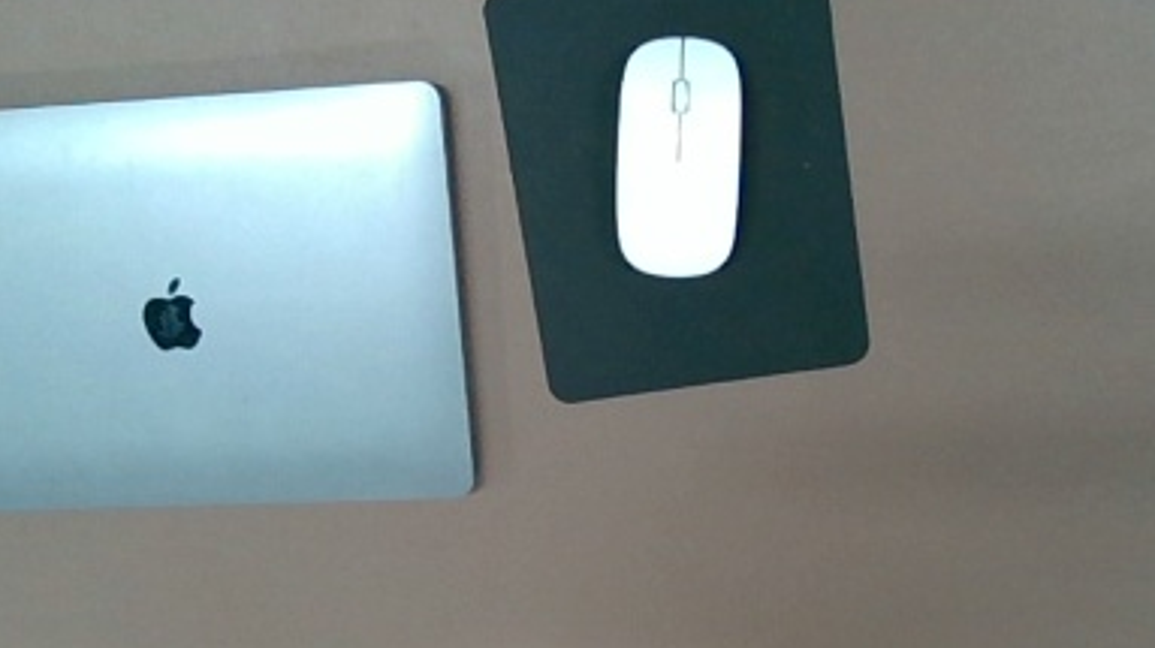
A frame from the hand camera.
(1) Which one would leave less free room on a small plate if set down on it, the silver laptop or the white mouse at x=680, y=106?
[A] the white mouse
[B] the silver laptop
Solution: [B]
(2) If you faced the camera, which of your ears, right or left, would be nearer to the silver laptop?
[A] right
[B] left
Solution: [A]
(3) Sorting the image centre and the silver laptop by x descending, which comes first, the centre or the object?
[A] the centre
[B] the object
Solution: [A]
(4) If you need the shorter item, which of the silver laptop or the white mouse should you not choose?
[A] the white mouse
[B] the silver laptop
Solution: [B]
